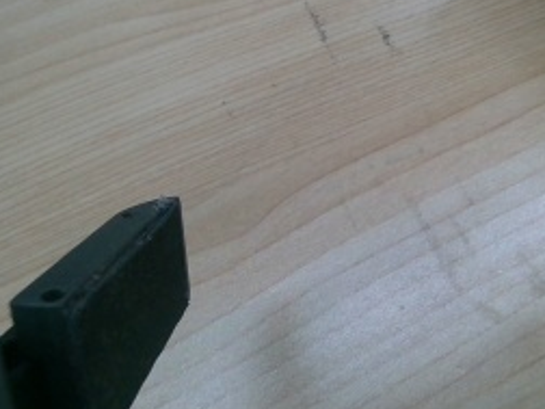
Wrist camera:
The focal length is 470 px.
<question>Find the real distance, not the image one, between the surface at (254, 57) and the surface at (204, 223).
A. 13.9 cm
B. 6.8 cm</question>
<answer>B</answer>
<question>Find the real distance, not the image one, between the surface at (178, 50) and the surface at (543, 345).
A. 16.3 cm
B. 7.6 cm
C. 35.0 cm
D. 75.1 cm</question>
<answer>A</answer>
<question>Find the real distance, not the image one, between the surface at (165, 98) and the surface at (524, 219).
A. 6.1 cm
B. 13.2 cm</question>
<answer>B</answer>
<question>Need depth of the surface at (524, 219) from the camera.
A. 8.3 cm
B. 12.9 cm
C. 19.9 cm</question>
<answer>B</answer>
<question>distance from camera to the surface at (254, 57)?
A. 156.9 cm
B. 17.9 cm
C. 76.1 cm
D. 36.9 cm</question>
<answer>B</answer>
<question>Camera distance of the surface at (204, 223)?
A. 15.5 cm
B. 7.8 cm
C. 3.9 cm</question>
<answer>A</answer>
